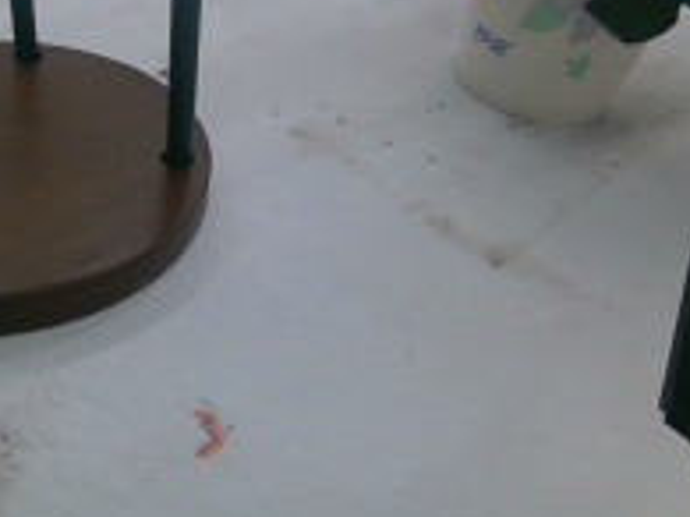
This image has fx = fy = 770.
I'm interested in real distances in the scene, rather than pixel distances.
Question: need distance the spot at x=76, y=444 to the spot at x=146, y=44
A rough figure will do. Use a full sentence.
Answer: The 3D distance between the spot at x=76, y=444 and the spot at x=146, y=44 comes to 16 cm.

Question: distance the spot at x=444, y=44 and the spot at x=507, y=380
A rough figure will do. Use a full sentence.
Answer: From the spot at x=444, y=44 to the spot at x=507, y=380 it is 16 cm.

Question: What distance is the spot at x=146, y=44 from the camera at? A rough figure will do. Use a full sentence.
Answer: The spot at x=146, y=44 lies at roughly 25 cm from the camera.

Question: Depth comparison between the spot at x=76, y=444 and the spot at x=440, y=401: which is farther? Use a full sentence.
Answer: For the spot at x=76, y=444 versus the spot at x=440, y=401, the deeper object is the spot at x=440, y=401.

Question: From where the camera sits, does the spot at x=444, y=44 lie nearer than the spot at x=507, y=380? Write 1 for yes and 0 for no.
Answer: 0

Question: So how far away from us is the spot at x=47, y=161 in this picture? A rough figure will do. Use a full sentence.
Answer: Relative to the camera, the spot at x=47, y=161 sits at a depth of 18 cm.

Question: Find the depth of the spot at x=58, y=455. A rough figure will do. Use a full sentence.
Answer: In this image, the depth of the spot at x=58, y=455 is roughly 13 cm.

